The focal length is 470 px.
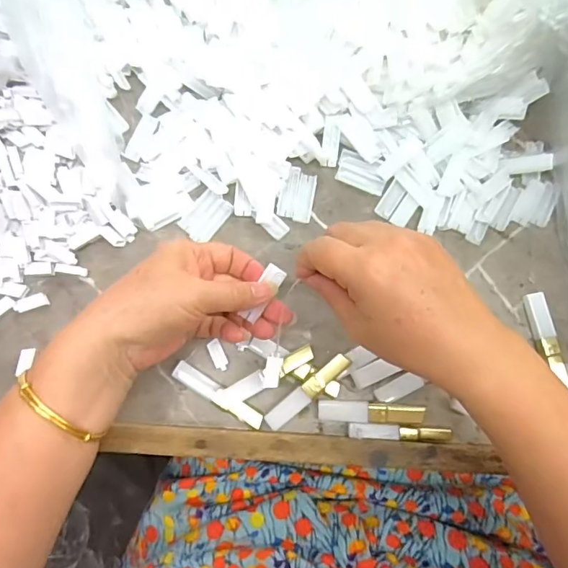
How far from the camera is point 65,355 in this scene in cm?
25.6

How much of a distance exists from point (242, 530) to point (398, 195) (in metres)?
0.30

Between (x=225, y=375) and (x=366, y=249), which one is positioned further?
(x=225, y=375)

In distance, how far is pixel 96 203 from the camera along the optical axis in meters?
0.37

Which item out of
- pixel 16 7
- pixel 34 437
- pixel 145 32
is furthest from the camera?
pixel 145 32

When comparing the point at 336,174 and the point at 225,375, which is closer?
the point at 225,375

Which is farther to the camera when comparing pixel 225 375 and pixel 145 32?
pixel 145 32

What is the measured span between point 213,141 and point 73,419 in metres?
0.24

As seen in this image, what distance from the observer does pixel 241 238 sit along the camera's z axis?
0.38m

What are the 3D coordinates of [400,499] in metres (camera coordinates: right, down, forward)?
(0.096, 0.179, 0.389)

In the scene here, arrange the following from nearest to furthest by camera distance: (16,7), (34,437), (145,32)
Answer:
(34,437)
(16,7)
(145,32)

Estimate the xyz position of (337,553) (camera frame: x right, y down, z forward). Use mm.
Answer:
(39, 198, 345)

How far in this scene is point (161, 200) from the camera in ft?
1.25

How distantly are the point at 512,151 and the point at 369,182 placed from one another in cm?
12.9

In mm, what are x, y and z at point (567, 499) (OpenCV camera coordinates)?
(145, 110, 241)

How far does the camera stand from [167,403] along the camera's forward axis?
1.170 ft

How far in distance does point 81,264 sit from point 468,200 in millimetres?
317

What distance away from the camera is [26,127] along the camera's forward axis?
0.36m

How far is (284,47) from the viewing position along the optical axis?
1.263 feet

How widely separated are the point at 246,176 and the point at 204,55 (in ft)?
0.37

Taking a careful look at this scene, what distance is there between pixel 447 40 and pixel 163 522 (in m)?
0.47

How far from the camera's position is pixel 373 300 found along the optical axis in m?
0.25

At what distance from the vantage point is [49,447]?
0.25 m
